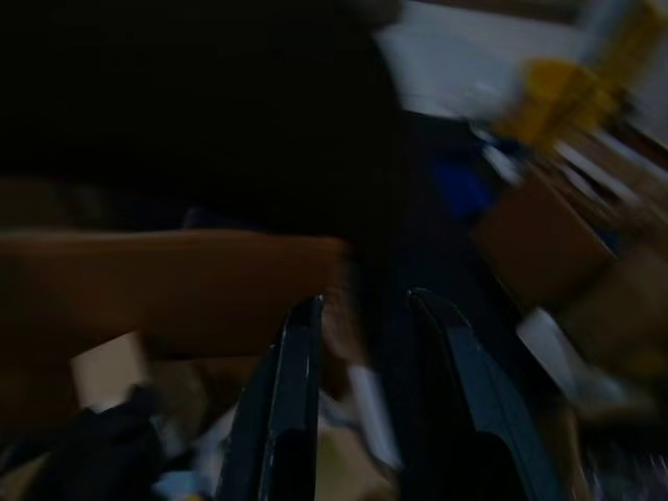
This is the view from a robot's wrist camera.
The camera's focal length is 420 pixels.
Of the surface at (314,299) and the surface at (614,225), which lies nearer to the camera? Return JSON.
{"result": "surface at (314,299)"}
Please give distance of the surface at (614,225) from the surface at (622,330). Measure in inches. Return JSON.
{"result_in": 7.7}
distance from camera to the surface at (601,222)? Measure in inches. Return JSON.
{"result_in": 31.9}
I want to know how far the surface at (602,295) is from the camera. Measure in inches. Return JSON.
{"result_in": 32.3}
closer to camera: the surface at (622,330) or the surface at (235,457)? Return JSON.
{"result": "surface at (235,457)"}
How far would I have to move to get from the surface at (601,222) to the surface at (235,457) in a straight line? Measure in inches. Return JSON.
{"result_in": 36.0}
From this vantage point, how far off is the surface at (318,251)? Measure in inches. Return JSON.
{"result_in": 12.5}
